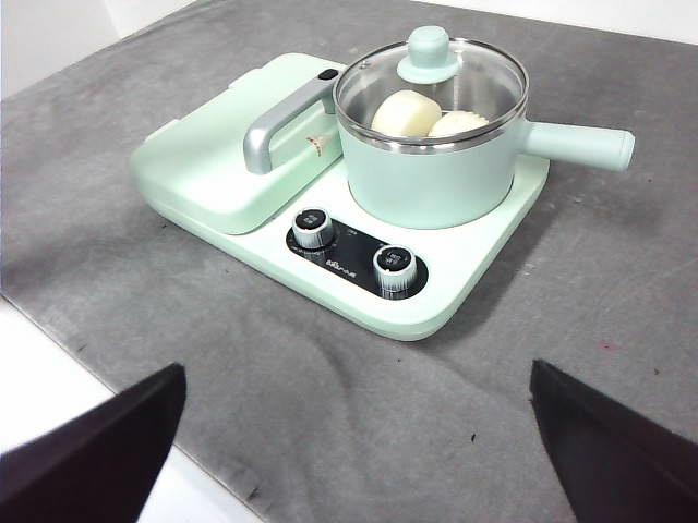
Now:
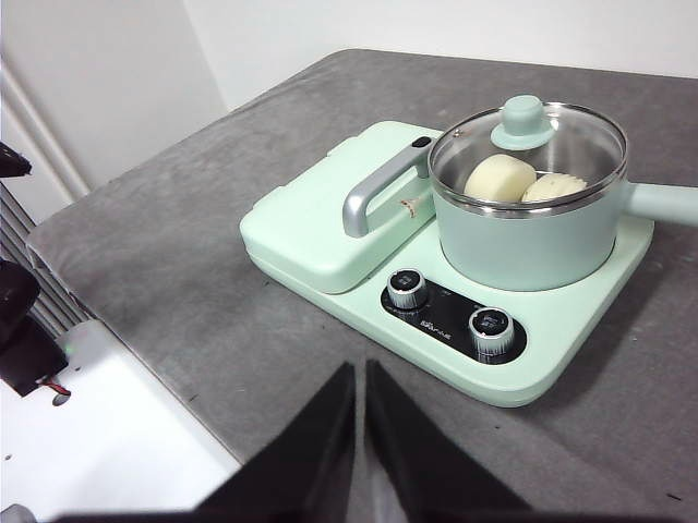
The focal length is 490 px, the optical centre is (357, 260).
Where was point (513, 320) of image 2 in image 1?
[415, 257]
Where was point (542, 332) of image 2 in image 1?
[442, 269]
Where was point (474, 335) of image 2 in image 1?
[379, 272]
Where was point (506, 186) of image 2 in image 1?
[413, 123]
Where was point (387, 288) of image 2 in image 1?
[292, 227]
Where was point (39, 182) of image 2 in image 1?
out of view
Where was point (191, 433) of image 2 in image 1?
[80, 384]
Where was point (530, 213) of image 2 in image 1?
[434, 148]
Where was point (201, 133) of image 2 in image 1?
[86, 61]
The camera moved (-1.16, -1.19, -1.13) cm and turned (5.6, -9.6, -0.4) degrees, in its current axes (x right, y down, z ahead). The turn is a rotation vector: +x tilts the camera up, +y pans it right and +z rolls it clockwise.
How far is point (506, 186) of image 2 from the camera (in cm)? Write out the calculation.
Match in image 1: (413, 123)
Lens distortion: small
Without the rotation = (413, 123) rotated by (-5.6, 9.6, 0.4) degrees = (497, 170)
Disparity in y = 170 − 186 = -16 px
Pixels from centre = 170 − 260 = -90 px
Depth = (focal length × move down − pixels from centre × move ahead) / disparity = (490 × (-1.19) − (-90) × (-1.13)) / (-16) = (-583.1 − 101.7) / (-16) = -684.8 / (-16) = 42.8 cm
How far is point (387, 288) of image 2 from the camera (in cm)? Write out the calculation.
Match in image 1: (292, 227)
Lens distortion: small
Without the rotation = (292, 227) rotated by (-5.6, 9.6, 0.4) degrees = (375, 275)
Disparity in y = 275 − 288 = -13 px
Pixels from centre = 275 − 260 = 15 px
Depth = (focal length × move down − pixels from centre × move ahead) / disparity = (490 × (-1.19) − 15 × (-1.13)) / (-13) = (-583.1 − (-16.95)) / (-13) = -566.15 / (-13) = 43.5 cm
